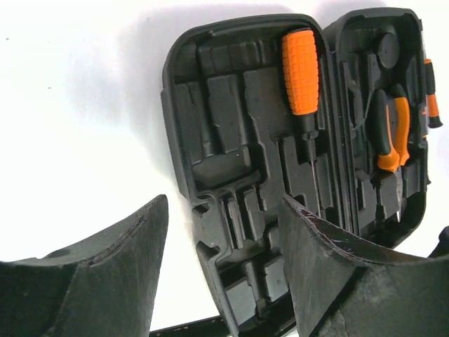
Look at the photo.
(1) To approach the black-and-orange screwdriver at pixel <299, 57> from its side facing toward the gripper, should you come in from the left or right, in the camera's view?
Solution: left
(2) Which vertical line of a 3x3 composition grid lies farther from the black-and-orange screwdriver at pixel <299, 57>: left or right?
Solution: left
